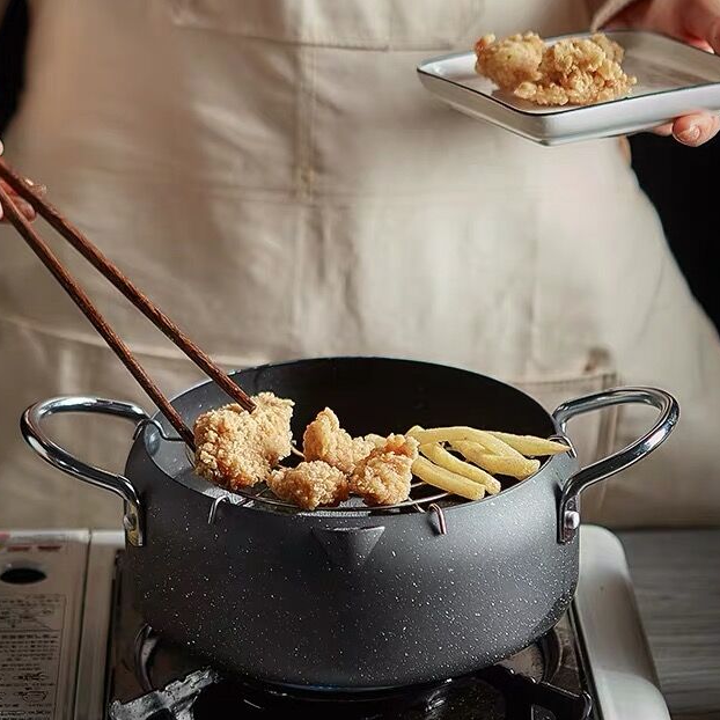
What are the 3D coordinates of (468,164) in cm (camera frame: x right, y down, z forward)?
(11, -20, 154)

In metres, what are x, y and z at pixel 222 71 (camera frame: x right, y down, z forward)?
(-0.14, -0.29, 1.49)

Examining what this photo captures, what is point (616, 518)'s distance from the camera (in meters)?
1.71

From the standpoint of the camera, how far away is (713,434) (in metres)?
1.69

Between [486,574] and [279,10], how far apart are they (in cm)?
78

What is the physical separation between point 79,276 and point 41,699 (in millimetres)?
716

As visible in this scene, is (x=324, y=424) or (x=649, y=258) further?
(x=649, y=258)

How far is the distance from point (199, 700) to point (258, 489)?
0.14 m

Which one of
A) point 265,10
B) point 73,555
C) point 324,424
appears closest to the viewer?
point 324,424

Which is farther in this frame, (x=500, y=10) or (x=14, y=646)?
(x=500, y=10)

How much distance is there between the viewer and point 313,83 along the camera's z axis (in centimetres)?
148

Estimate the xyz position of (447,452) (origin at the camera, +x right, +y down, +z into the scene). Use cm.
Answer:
(6, 6, 96)

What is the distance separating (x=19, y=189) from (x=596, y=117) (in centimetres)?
44

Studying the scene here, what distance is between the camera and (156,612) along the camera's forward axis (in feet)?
2.96

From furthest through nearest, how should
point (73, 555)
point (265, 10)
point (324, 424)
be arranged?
point (265, 10) → point (73, 555) → point (324, 424)

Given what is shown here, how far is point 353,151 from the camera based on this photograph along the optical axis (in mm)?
1509

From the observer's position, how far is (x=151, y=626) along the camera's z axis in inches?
36.4

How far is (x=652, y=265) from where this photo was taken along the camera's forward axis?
5.50ft

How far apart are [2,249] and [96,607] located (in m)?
0.69

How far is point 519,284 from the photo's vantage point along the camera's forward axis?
1.60 meters

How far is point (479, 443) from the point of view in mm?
936

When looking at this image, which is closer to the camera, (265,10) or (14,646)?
(14,646)

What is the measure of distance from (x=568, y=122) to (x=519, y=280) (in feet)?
1.64
